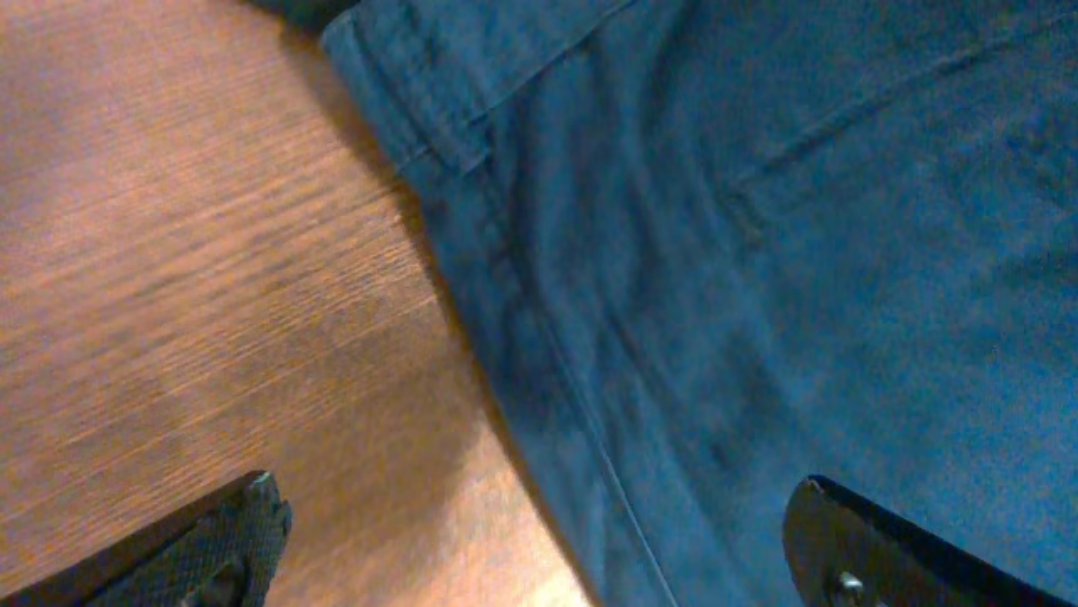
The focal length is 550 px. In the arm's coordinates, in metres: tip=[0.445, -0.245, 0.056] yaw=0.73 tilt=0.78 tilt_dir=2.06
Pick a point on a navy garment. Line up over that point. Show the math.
Navy garment: at (747, 188)
Spot straight below the gripper: (482, 496)
Error right in the picture ~ 0.057 m
Error up in the picture ~ 0.075 m
Picture right, in the arm's axes = (cos(yaw), sin(yaw)) = (cos(0.73), sin(0.73)) = (0.745, 0.667)
Picture up, in the arm's axes = (-sin(yaw), cos(yaw)) = (-0.667, 0.745)
Move = error right * picture right + error up * picture up = 0.057 * (0.745, 0.667) + 0.075 * (-0.667, 0.745) = (-0.008, 0.094) m
Goal = tip + move = (0.445, -0.245) + (-0.008, 0.094) = (0.437, -0.151) m
Distance to move = sqrt((-0.008)**2 + 0.094**2) = 0.094 m
Lined up to begin with (within 0.02 m)? 0.094 >= 0.02, so no
